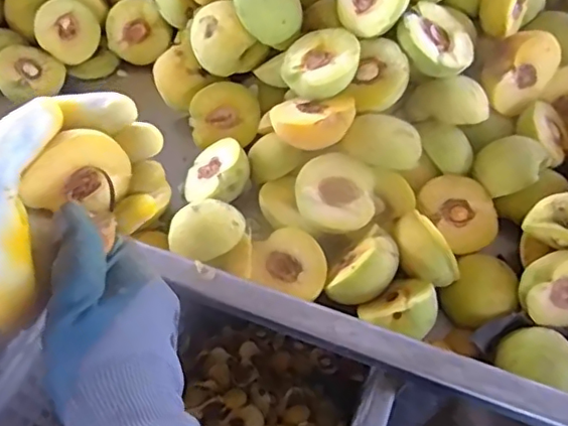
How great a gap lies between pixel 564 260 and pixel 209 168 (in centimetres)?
26.2

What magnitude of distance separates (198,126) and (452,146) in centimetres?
20.3

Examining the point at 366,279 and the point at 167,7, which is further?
the point at 167,7

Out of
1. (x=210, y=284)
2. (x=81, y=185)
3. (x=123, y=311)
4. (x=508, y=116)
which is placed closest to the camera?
(x=123, y=311)

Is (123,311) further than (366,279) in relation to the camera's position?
No

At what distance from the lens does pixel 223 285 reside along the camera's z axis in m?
0.381

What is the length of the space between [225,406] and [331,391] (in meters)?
0.152

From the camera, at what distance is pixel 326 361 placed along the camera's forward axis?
807 millimetres

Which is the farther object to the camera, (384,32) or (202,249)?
(384,32)

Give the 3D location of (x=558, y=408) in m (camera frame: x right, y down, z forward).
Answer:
(0.162, 0.116, 0.348)

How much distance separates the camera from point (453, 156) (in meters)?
0.456

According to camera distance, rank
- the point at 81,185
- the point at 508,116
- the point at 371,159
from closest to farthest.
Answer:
the point at 81,185 → the point at 371,159 → the point at 508,116

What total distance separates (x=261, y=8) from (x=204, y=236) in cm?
18.2

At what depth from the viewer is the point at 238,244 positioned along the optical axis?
40.5 cm

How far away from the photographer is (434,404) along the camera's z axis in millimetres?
509

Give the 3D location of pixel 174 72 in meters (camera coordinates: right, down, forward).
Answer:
(-0.094, -0.120, 0.503)

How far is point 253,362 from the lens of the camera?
76.2cm

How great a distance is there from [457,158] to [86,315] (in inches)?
11.81

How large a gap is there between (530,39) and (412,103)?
0.322 ft

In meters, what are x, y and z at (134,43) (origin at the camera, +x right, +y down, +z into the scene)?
(-0.140, -0.157, 0.551)

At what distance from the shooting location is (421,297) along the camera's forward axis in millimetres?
384

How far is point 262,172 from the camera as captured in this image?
46.0cm

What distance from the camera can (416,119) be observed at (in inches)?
18.78
